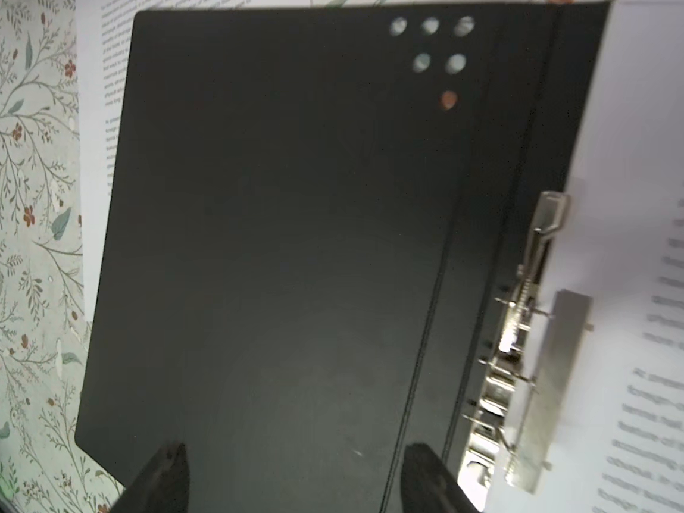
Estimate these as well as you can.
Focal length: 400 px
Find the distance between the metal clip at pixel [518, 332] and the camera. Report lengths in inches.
6.8 in
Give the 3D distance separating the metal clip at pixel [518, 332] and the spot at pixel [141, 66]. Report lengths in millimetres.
271 mm
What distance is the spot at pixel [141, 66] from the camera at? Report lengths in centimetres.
25.5 cm
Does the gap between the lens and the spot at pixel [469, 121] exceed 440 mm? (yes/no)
no
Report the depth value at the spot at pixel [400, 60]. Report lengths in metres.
0.187 m
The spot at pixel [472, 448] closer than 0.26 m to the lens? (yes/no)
yes
